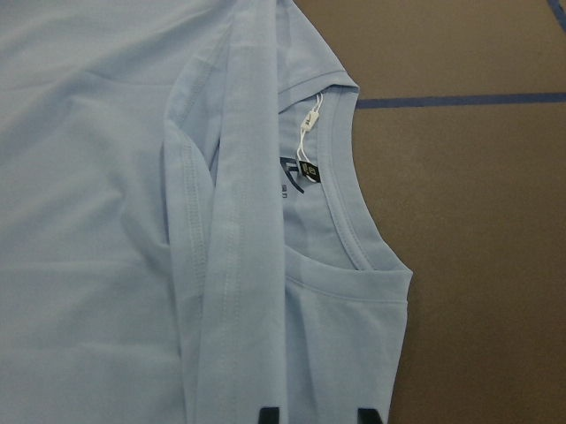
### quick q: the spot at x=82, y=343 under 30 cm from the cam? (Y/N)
Y

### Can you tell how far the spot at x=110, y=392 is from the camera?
21.1 cm

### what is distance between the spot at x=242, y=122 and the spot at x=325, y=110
6.3 cm

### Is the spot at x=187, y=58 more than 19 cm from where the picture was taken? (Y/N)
Y

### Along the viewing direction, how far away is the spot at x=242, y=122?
30.9 cm

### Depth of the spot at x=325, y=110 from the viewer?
31.1 cm

